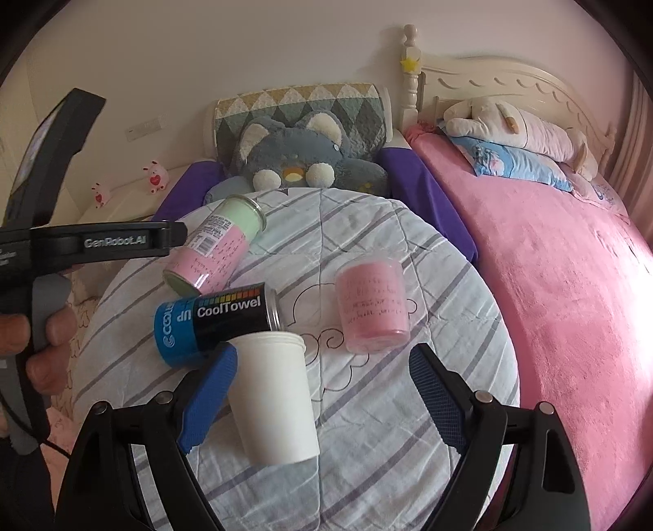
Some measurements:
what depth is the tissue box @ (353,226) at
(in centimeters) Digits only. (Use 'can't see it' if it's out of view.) can't see it
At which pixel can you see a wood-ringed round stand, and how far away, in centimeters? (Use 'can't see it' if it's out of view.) can't see it
